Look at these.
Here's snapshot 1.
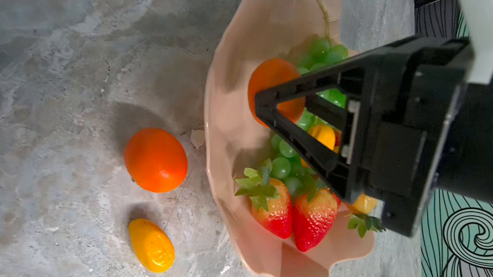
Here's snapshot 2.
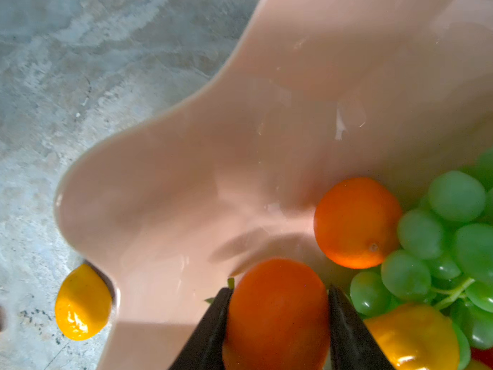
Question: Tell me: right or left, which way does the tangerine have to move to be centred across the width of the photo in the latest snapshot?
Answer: left

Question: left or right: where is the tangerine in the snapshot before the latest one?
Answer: left

